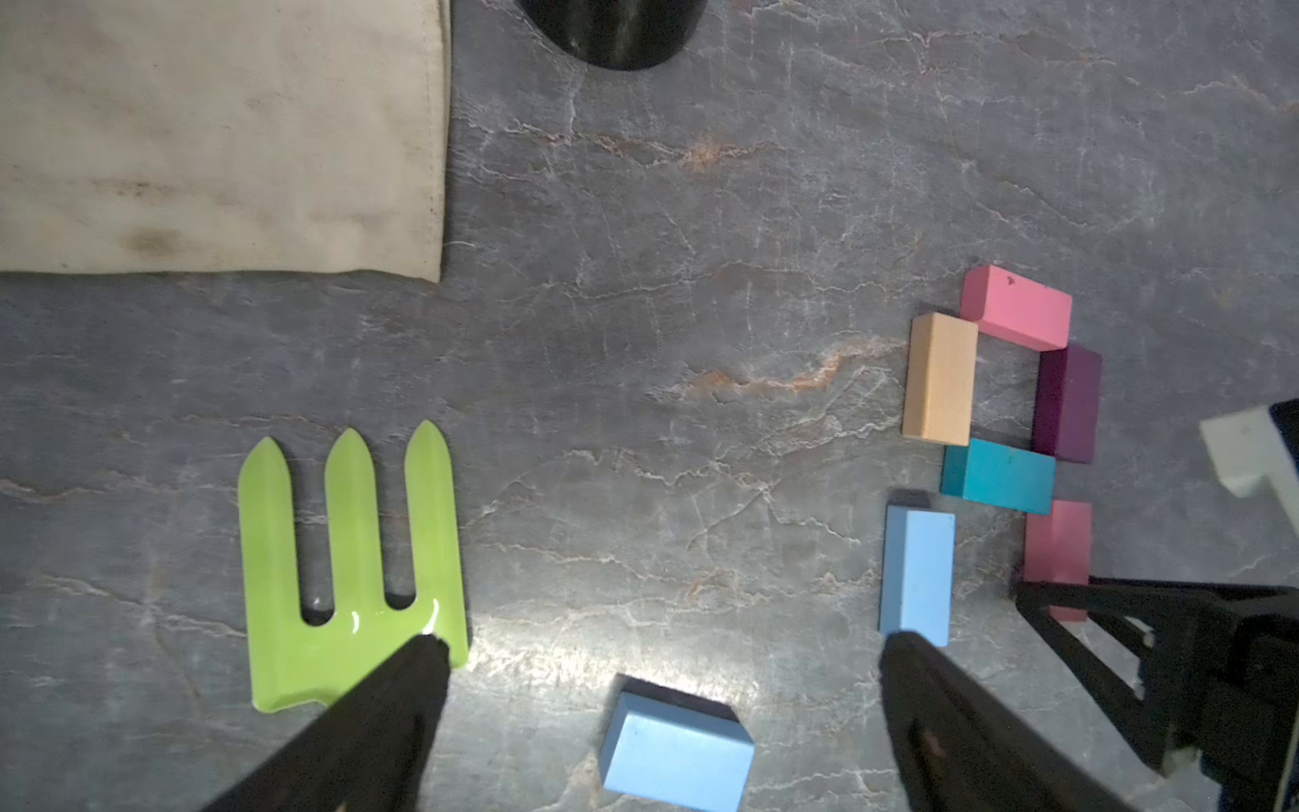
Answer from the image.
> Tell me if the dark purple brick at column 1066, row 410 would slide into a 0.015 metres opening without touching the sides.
No.
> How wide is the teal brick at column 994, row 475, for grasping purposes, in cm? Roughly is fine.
3
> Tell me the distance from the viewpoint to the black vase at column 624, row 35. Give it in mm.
185
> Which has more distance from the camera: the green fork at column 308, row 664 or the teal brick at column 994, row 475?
teal brick
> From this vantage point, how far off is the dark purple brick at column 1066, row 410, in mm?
250
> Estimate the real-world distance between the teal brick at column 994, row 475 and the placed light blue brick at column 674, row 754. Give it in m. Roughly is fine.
0.20
